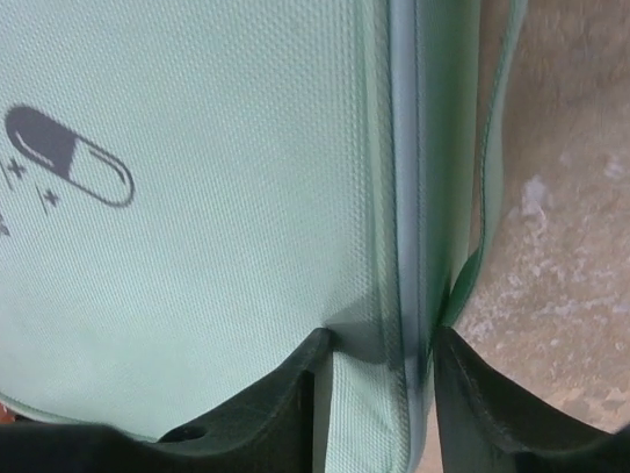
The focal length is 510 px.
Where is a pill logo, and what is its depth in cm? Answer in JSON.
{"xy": [73, 158], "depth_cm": 14.1}
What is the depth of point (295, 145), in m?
0.12
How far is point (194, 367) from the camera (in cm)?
17.4
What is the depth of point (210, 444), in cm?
6.6
